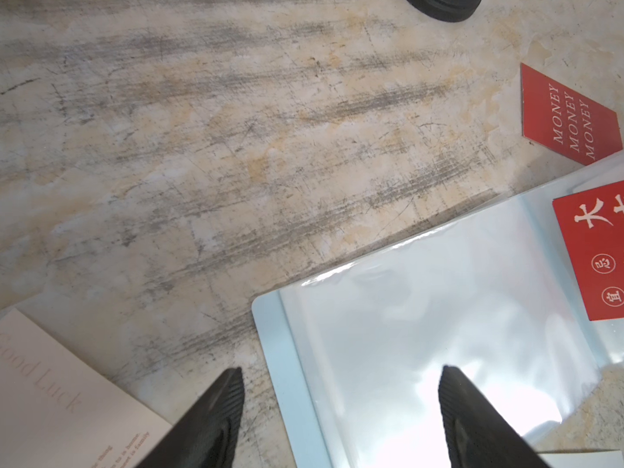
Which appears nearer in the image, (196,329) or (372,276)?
(196,329)

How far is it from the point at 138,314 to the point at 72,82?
0.14 m

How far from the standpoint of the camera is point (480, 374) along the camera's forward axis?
0.632 feet

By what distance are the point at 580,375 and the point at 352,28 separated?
12.68 inches

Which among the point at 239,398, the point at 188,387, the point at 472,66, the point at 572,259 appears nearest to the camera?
the point at 239,398

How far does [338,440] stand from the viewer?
0.552ft

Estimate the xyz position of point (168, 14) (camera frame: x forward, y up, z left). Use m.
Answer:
(0.212, 0.146, 0.100)

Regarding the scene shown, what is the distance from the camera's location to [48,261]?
0.16m

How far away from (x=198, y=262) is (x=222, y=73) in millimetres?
125

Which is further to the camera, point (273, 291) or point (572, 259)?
point (572, 259)

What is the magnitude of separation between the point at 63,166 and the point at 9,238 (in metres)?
0.04

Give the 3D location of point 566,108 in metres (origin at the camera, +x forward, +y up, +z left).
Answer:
(0.284, 0.128, -0.277)

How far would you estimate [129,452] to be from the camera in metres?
0.15

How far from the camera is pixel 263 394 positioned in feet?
0.55

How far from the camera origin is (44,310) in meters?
0.16

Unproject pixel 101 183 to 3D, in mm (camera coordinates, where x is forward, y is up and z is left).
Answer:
(178, 27, 117)

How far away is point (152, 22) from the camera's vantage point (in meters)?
0.21

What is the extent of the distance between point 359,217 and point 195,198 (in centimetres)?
10.5

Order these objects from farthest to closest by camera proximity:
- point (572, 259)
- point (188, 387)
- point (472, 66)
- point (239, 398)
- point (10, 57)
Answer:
1. point (472, 66)
2. point (572, 259)
3. point (10, 57)
4. point (188, 387)
5. point (239, 398)

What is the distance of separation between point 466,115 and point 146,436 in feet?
1.01

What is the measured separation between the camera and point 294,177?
0.662 feet

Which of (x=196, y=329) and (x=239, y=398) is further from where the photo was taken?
(x=196, y=329)

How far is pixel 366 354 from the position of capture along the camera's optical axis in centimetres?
18.0
